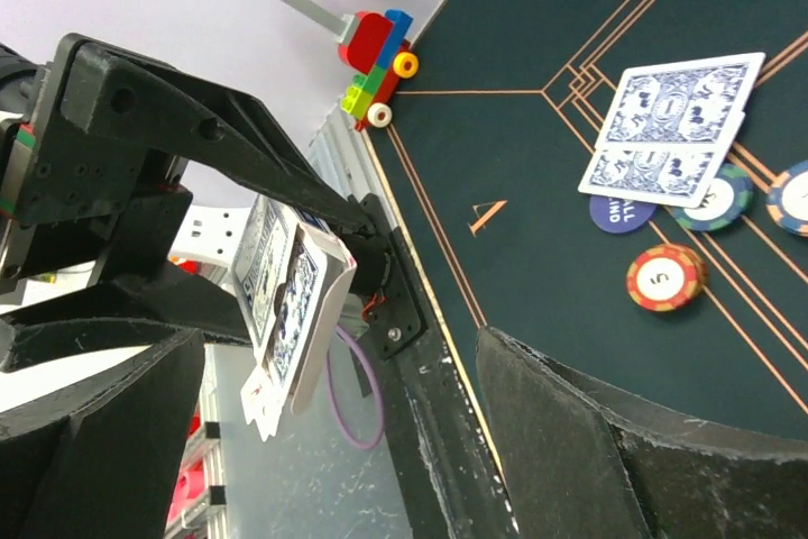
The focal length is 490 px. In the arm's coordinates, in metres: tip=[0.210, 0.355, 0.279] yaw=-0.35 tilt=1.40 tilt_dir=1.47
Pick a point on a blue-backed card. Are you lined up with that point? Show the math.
Blue-backed card: at (677, 100)
Where the gripper would land if lowered straight down: (694, 432)
Offset right in the image ~ 0.058 m (measured in the arm's xy plane; from this camera angle, the point appears left of the landing spot)
Offset up in the image ~ 0.206 m
Image right, in the arm's axes = (cos(yaw), sin(yaw)) = (cos(-0.35), sin(-0.35)) = (0.939, -0.343)
Image up, in the arm's axes = (-sin(yaw), cos(yaw)) = (0.343, 0.939)
Move = offset right * image right + offset up * image up = 0.058 * (0.939, -0.343) + 0.206 * (0.343, 0.939) = (0.125, 0.174) m
Goal = tip + move = (0.210, 0.355) + (0.125, 0.174) = (0.335, 0.529) m
Distance to move = sqrt(0.125**2 + 0.174**2) = 0.214 m
Lined up (within 0.02 m)? 0.214 >= 0.02, so no
